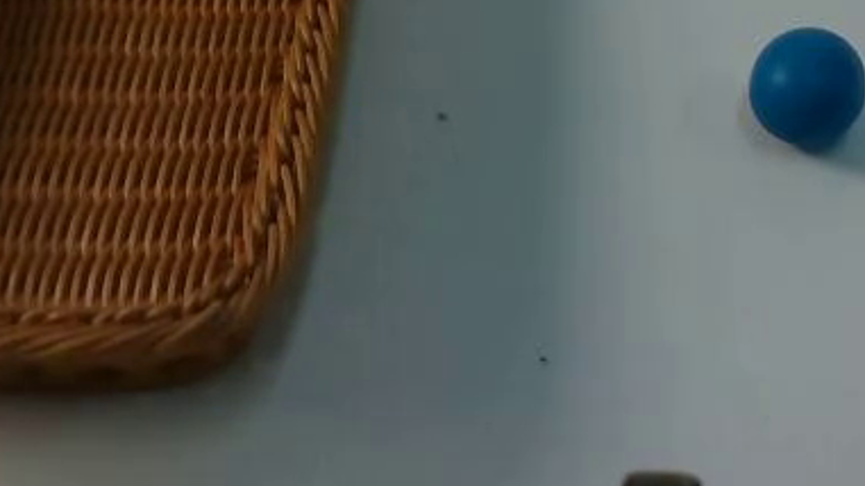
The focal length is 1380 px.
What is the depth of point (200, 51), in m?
0.550
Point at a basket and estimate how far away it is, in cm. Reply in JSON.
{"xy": [91, 48], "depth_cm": 55.2}
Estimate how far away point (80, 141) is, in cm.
52.0
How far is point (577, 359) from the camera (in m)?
0.464
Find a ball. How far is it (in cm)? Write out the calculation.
Position in the image: (804, 87)
Endpoints: (782, 141), (836, 32)
Span in pixels = √((836 - 782)² + (141 - 32)²) = 122 px
Actual span ≈ 4.5 cm
Distance from the camera = focal length × actual span / span in pixels = 1380 × 4.5 / 122 = 50.9 cm
